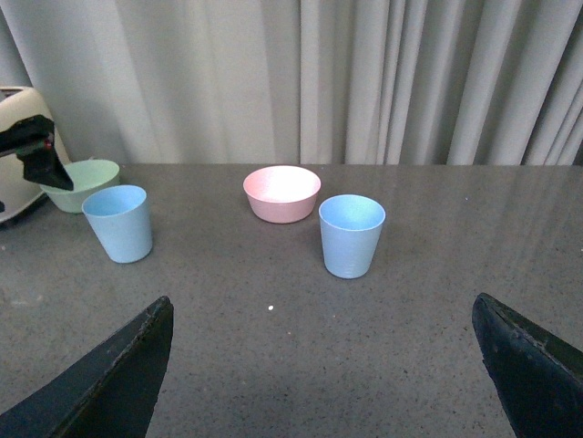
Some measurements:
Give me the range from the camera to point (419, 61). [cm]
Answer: Its depth is about 62.6 centimeters.
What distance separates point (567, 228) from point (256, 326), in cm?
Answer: roughly 48.4 centimeters
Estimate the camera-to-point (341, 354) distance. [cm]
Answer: It's 35.5 centimeters away.
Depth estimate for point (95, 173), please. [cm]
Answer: It's about 64.7 centimeters away.
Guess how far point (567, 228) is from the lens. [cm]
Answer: Close to 53.7 centimeters.
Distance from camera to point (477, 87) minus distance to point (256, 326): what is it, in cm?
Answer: By about 25.3 centimeters.
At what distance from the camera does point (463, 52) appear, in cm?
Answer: I'd say 63.3 centimeters.
